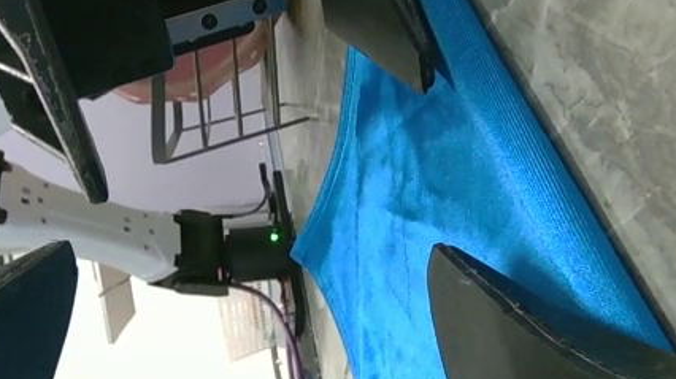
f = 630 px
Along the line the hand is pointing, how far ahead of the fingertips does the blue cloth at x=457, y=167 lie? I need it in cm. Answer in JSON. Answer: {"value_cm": 3.1}
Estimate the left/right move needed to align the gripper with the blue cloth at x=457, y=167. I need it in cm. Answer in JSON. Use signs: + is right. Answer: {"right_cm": 5.6}
